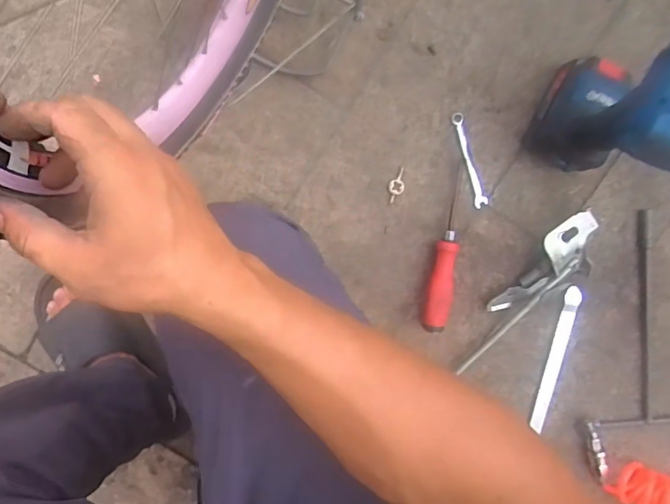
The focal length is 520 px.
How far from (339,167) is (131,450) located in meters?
0.386

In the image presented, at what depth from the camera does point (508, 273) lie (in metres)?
0.625

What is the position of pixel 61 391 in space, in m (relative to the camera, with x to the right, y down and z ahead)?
(-0.258, 0.131, 0.486)

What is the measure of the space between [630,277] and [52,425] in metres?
0.619

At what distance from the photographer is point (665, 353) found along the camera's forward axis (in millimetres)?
616

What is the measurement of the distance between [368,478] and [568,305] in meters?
0.424

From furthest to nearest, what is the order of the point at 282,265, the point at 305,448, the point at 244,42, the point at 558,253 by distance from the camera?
the point at 558,253
the point at 244,42
the point at 282,265
the point at 305,448

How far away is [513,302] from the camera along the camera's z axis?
0.620 meters

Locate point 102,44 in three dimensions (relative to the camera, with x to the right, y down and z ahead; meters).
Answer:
(-0.273, -0.243, 0.606)

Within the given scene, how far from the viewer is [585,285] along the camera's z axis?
60.9cm

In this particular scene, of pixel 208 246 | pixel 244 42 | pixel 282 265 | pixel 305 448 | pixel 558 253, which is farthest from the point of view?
pixel 558 253

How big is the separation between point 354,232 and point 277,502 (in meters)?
0.337

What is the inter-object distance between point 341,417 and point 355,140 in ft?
1.319

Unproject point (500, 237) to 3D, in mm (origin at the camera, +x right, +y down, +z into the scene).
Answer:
(199, -18, 620)

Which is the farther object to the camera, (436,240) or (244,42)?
(436,240)

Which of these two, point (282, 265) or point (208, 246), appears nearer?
point (208, 246)

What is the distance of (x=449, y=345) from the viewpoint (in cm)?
64.8

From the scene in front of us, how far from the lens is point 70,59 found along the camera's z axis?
1.994 ft

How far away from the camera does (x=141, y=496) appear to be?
70.3cm

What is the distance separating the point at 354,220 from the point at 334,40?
0.207m

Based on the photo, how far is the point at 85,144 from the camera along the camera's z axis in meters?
0.238

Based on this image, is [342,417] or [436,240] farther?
[436,240]

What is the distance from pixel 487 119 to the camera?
1.985ft
